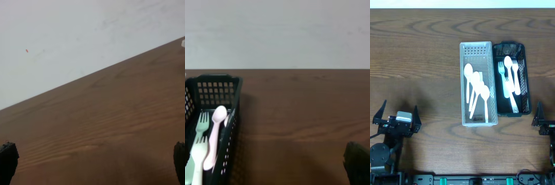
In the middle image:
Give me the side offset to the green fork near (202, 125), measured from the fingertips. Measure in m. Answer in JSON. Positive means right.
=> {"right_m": -0.130}
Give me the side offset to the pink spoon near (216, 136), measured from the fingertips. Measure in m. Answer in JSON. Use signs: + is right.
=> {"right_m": -0.092}
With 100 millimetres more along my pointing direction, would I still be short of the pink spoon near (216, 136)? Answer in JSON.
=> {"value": true}
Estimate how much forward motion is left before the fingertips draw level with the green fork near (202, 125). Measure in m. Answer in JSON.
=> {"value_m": 0.208}
